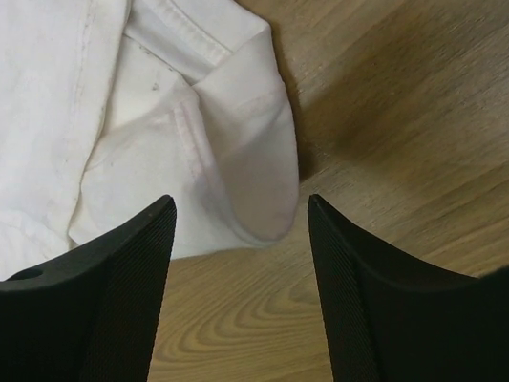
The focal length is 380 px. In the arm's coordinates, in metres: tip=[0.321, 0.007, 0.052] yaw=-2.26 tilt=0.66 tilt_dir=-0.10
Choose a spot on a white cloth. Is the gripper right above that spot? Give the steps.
White cloth: at (113, 85)
Where the gripper would land: (252, 191)
Gap right in the image ≈ -0.089 m
Gap up in the image ≈ 0.038 m
Image right, in the arm's axes = (cos(yaw), sin(yaw)) = (cos(-2.26), sin(-2.26)) = (-0.636, -0.772)
Image up, in the arm's axes = (-sin(yaw), cos(yaw)) = (0.772, -0.636)
Move = gap right × image right + gap up × image up = -0.089 × (-0.636, -0.772) + 0.038 × (0.772, -0.636) = (0.086, 0.045) m
Target = tip + move = (0.321, 0.007) + (0.086, 0.045) = (0.407, 0.052) m
Distance to move = √(0.086² + 0.045²) = 0.097 m
Lined up (within 0.02 m)? 0.097 ≥ 0.02, so no
